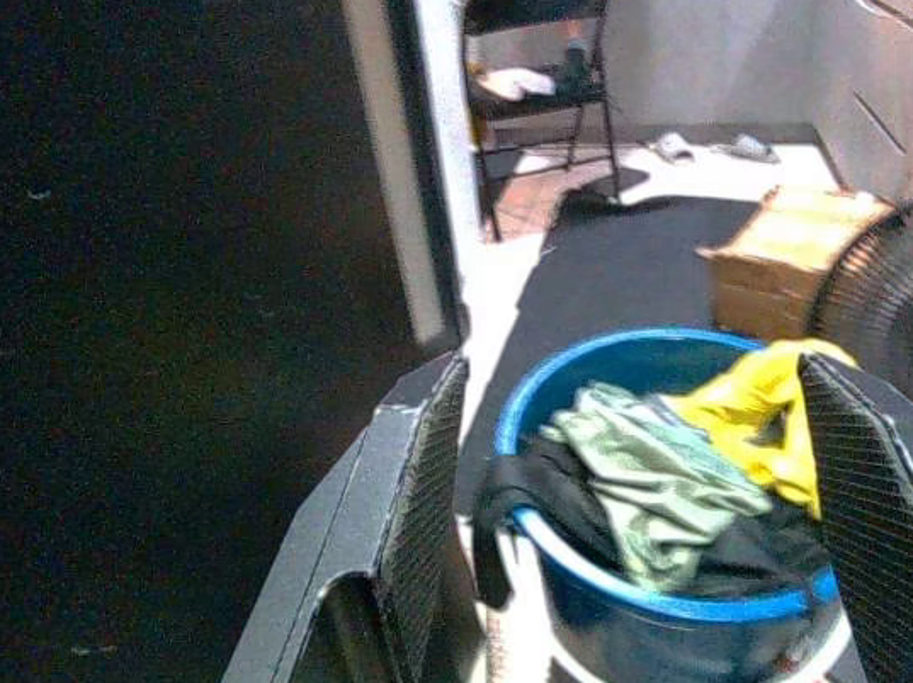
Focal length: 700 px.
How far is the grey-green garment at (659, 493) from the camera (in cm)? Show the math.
Real size ≈ 16.5 cm
Endpoints: (576, 400), (706, 546)
Size in the image = √((706 − 576)² + (546 − 400)²) = 195 px
Distance = focal length × real size ÷ size in the image = 700 × 16.5 ÷ 195 = 59.2 cm
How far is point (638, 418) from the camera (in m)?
0.616
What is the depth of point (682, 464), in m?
0.587
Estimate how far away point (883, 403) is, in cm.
9.1
